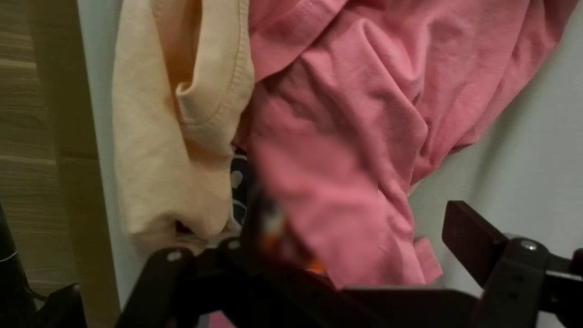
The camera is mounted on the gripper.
Compared with the pink cloth at [387, 82], is the wall at [102, 122] farther from the camera?
No.
distance camera pixel [169, 278]
Tell me briefly.
Its depth is about 96 millimetres.
What is the distance between the camera and pixel [340, 233]? Tell me briefly.
208 millimetres from the camera.
What's the distance from my viewpoint to pixel [84, 188]? Tell me briefly.
279 millimetres, roughly.
